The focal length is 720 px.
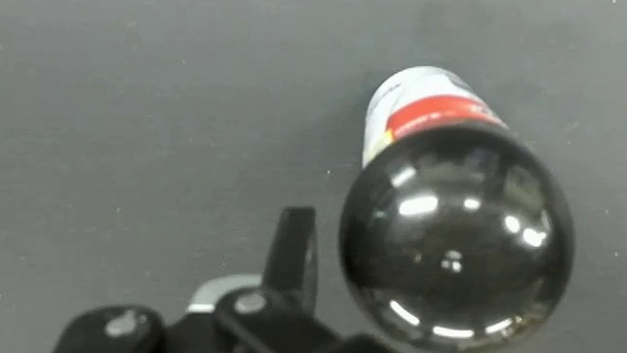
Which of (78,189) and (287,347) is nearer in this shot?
(287,347)

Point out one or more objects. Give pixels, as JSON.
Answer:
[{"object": "rounded lid", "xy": [455, 234]}, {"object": "can", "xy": [425, 88]}]

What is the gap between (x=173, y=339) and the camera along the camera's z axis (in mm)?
116

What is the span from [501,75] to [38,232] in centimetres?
23.0

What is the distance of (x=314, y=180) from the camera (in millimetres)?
339

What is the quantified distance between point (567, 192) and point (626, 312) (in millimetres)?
70

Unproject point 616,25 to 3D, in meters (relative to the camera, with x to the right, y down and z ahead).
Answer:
(0.135, -0.067, 0.308)

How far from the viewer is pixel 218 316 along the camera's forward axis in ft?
0.37

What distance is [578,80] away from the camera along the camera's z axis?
31.6 centimetres

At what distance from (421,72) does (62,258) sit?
0.19m

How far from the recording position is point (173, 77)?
331 mm

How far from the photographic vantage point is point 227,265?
35.4 cm

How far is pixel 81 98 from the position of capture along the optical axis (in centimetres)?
33.7

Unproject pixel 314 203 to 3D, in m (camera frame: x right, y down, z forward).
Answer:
(0.001, 0.012, 0.342)

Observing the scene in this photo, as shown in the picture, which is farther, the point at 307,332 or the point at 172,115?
the point at 172,115

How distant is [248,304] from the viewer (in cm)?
11.6

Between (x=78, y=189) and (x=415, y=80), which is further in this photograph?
(x=78, y=189)

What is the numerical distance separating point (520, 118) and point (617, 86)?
0.05m
